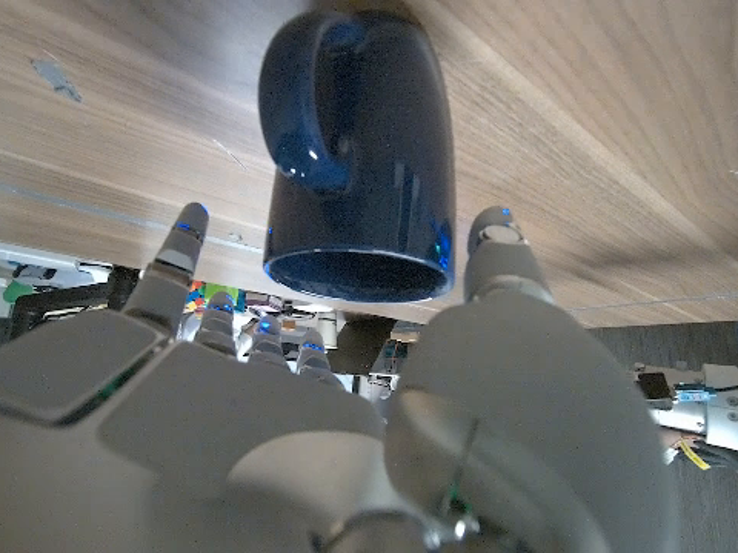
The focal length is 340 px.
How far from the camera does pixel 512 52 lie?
17.2cm

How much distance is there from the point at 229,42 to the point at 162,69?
1.83 inches

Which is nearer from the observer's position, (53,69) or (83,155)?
(53,69)

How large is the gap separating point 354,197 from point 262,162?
0.169 metres

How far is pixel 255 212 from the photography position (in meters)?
0.340

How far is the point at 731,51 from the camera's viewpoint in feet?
0.560

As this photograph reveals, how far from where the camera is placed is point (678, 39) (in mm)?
165

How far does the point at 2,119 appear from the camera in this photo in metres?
0.219

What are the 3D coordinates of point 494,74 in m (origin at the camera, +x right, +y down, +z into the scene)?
(0.063, -0.095, 0.182)

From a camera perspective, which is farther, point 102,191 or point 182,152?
point 102,191

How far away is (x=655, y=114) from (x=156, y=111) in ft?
0.975

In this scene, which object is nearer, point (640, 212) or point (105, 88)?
point (105, 88)

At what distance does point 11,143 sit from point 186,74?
7.34 inches

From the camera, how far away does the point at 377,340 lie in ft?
3.398

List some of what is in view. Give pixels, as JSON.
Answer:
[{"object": "cup", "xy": [357, 154]}]

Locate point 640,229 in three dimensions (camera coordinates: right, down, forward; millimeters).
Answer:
(255, -40, 346)

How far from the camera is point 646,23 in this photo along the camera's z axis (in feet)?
0.520

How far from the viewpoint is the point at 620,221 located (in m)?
0.333
